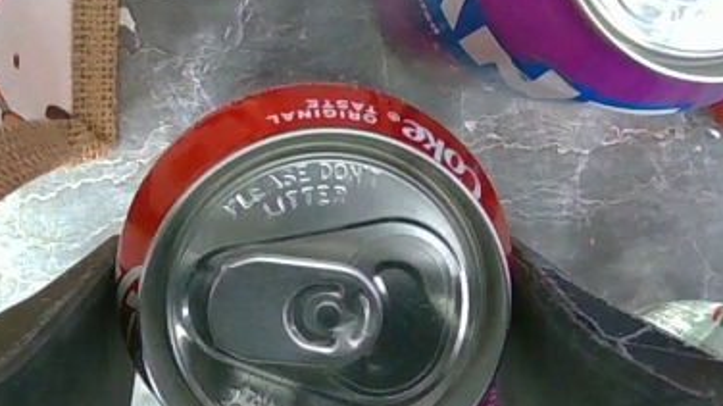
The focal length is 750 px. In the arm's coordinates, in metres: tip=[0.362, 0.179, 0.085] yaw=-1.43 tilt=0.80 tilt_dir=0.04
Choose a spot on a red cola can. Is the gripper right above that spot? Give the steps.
Red cola can: pixel (316, 247)
Going straight down, the gripper lands at: (317, 262)
Error right in the picture ≈ -0.004 m
Error up in the picture ≈ 0.010 m
Picture right, in the arm's axes = (cos(yaw), sin(yaw)) = (cos(-1.43), sin(-1.43)) = (0.140, -0.990)
Picture up, in the arm's axes = (-sin(yaw), cos(yaw)) = (0.990, 0.140)
Move = error right · picture right + error up · picture up = -0.004 · (0.140, -0.990) + 0.010 · (0.990, 0.140) = (0.009, 0.005) m
Goal = tip + move = (0.362, 0.179) + (0.009, 0.005) = (0.371, 0.184) m
Length of the move = √(0.009² + 0.005²) = 0.010 m
Lined up (within 0.02 m)? 0.010 < 0.02, so yes
